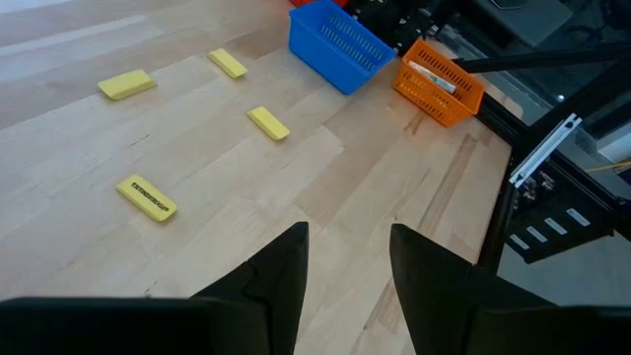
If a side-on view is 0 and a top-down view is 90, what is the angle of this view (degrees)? 50
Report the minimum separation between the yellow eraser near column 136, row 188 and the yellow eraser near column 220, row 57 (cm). 19.8
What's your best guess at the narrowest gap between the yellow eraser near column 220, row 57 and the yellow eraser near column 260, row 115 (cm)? 6.1
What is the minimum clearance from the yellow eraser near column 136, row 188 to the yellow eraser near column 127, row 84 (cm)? 10.3
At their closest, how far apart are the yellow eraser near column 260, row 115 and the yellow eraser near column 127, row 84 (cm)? 11.2
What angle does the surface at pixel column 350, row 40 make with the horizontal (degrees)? 77
